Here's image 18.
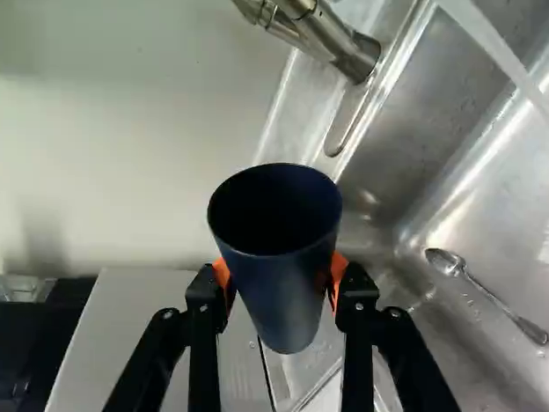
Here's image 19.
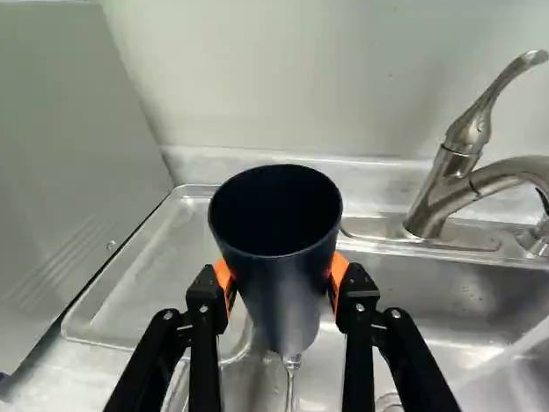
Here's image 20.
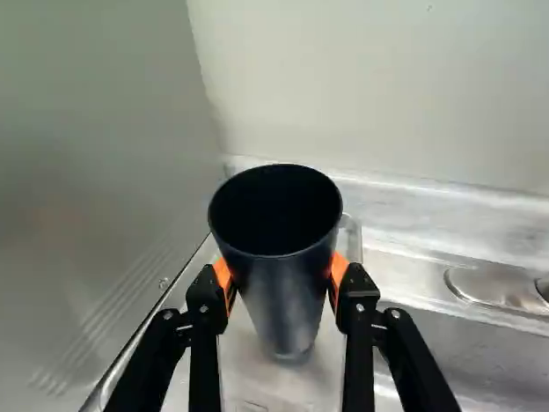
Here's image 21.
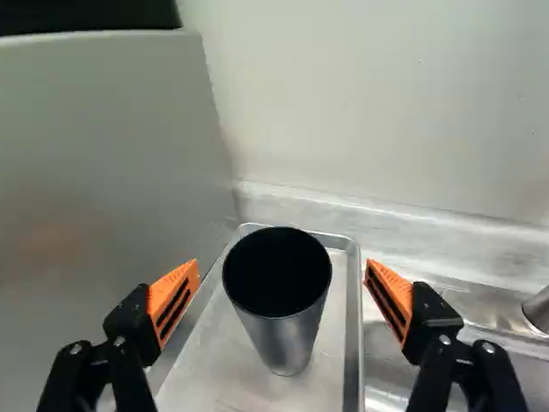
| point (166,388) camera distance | 23.4 cm |
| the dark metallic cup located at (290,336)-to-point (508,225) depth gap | 13.8 cm |
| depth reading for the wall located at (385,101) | 27.7 cm |
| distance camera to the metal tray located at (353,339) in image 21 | 26.5 cm |
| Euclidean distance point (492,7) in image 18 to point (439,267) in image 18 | 36.0 cm |
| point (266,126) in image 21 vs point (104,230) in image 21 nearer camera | point (104,230) in image 21 |
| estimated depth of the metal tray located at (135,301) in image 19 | 29.2 cm |
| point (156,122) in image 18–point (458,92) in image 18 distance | 46.5 cm |
